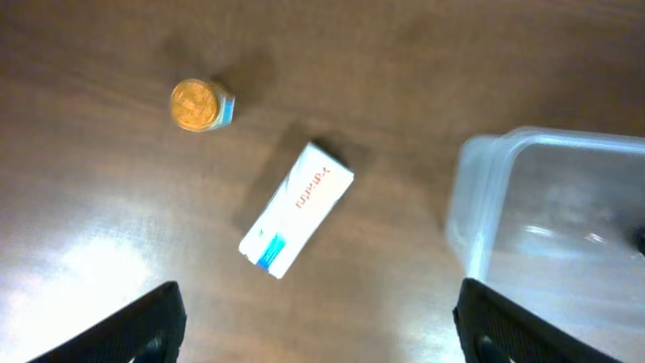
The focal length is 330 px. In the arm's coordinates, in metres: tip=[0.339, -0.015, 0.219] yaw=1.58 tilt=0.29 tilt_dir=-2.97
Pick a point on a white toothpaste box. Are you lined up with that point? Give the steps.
White toothpaste box: at (318, 179)
Going straight down, the gripper lands at: (333, 182)
Gap right in the picture ≈ -0.014 m
Gap up in the picture ≈ 0.002 m
Picture right, in the arm's axes = (cos(yaw), sin(yaw)) = (cos(1.58), sin(1.58)) = (-0.009, 1.000)
Picture up, in the arm's axes = (-sin(yaw), cos(yaw)) = (-1.000, -0.009)
Move = gap right * picture right + gap up * picture up = -0.014 * (-0.009, 1.000) + 0.002 * (-1.000, -0.009) = (-0.002, -0.014) m
New position = tip + move = (0.339, -0.015) + (-0.002, -0.014) = (0.337, -0.029) m
Length of the move = sqrt((-0.002)^2 + (-0.014)^2) = 0.014 m
Lined up (within 0.02 m)? 0.014 < 0.02, so yes
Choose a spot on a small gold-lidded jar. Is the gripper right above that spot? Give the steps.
Small gold-lidded jar: at (203, 102)
Going straight down, the gripper lands at: (333, 182)
Gap right in the picture ≈ -0.105 m
Gap up in the picture ≈ 0.068 m
Picture right, in the arm's axes = (cos(yaw), sin(yaw)) = (cos(1.58), sin(1.58)) = (-0.009, 1.000)
Picture up, in the arm's axes = (-sin(yaw), cos(yaw)) = (-1.000, -0.009)
Move = gap right * picture right + gap up * picture up = -0.105 * (-0.009, 1.000) + 0.068 * (-1.000, -0.009) = (-0.067, -0.106) m
New position = tip + move = (0.339, -0.015) + (-0.067, -0.106) = (0.272, -0.121) m
Length of the move = sqrt((-0.067)^2 + (-0.106)^2) = 0.125 m
Lined up (within 0.02 m)? 0.125 >= 0.02, so no
